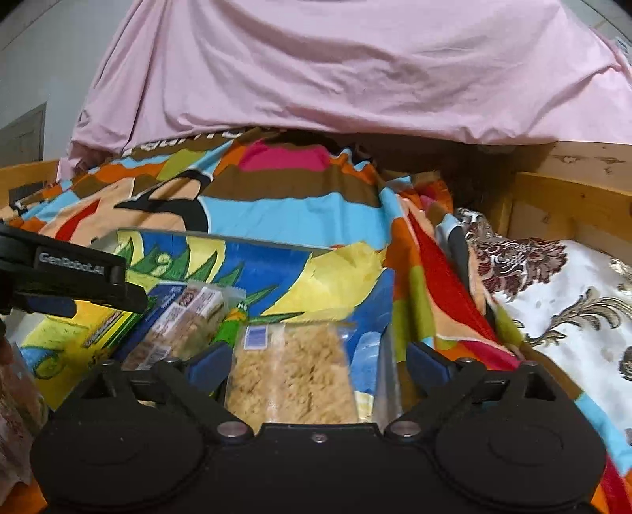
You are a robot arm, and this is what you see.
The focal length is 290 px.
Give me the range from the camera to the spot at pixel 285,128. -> approximately 50.9 centimetres
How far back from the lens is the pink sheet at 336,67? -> approximately 46.0 centimetres
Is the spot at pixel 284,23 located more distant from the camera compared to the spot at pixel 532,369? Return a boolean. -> true
